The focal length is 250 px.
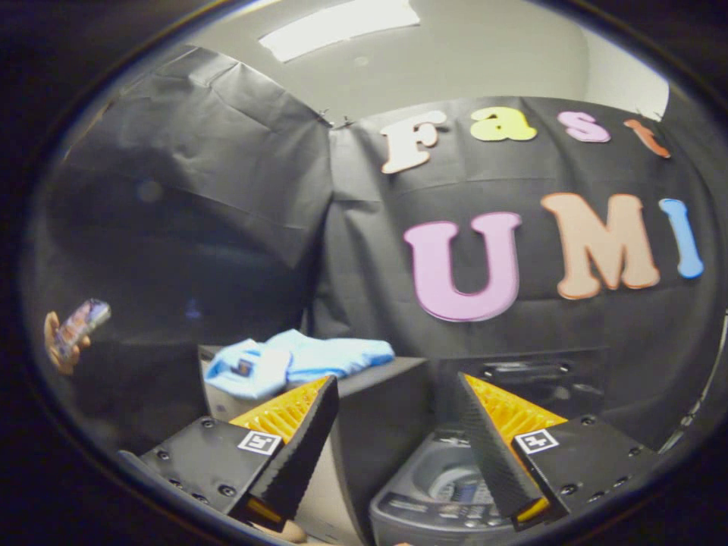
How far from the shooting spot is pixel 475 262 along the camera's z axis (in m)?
0.60

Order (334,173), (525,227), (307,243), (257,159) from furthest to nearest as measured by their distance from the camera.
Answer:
(334,173) → (307,243) → (257,159) → (525,227)

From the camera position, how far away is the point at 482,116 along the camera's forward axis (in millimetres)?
665

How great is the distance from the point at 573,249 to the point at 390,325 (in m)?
0.55

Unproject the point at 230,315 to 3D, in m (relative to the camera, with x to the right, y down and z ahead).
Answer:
(-0.339, 0.116, 0.550)

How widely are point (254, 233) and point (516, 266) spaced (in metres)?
0.67

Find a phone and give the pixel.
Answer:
(81, 322)

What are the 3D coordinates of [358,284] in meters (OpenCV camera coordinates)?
(-0.018, 0.041, 0.755)

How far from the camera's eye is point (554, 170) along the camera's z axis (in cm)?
50.1

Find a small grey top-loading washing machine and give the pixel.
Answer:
(436,493)

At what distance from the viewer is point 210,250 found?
50.3 centimetres

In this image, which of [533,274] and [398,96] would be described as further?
[398,96]

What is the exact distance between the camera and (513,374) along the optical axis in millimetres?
357

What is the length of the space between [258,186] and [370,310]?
1.724 feet

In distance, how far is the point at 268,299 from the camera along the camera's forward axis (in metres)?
0.65

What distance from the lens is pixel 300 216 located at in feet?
2.41

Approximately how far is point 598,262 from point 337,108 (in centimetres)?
129.4

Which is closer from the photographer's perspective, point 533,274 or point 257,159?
point 533,274

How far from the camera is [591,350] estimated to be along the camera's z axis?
0.29m
